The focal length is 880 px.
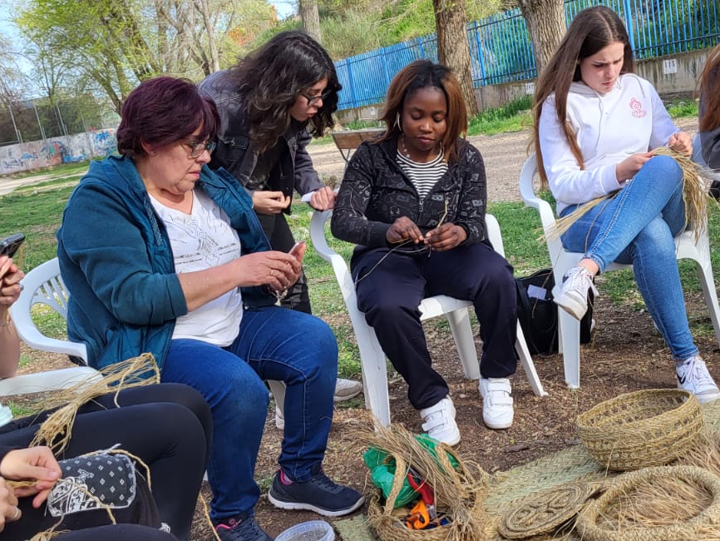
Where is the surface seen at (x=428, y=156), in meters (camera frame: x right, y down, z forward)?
(0.27, -0.44, 3.49)

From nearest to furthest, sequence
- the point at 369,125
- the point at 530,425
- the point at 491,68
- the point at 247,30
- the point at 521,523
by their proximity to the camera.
1. the point at 521,523
2. the point at 530,425
3. the point at 491,68
4. the point at 369,125
5. the point at 247,30

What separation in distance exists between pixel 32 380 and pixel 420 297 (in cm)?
136

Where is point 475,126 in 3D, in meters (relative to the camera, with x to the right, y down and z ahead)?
(2.10, -2.60, 16.07)

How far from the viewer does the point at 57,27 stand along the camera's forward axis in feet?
91.5

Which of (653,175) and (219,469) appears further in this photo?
(653,175)

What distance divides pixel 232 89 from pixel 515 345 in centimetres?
147

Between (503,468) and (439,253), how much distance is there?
2.93ft

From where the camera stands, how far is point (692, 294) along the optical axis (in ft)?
14.2

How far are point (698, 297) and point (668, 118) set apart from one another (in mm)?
1014

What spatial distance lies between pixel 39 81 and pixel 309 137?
3523cm

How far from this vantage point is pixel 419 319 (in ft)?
10.6

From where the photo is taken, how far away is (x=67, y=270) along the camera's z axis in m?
2.77

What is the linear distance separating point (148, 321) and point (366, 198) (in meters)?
1.13

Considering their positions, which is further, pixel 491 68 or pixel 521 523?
pixel 491 68

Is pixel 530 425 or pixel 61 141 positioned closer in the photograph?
pixel 530 425

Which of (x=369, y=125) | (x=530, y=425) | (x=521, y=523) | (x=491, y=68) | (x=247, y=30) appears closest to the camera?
(x=521, y=523)

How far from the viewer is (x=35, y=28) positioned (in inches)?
1102

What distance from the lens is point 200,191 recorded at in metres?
3.00

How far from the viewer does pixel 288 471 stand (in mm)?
2945

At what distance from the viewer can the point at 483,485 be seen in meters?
2.60

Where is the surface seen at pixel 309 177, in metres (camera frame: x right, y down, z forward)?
(-0.21, -0.39, 3.83)

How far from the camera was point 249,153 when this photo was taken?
3408mm
